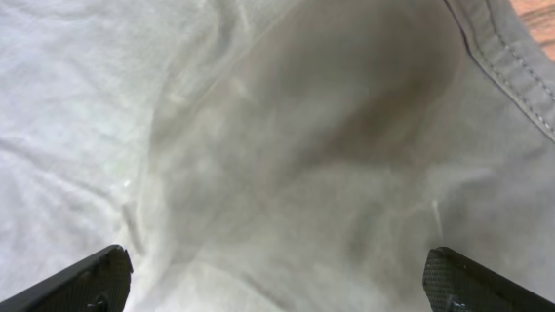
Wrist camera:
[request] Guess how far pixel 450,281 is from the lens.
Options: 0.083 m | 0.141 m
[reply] 0.083 m
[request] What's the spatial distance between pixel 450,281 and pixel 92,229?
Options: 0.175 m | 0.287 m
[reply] 0.175 m
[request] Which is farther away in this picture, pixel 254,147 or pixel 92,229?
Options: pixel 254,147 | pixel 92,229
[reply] pixel 92,229
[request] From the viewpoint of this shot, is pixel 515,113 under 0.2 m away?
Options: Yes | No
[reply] Yes
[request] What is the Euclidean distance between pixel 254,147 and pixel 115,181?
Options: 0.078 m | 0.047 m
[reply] 0.078 m
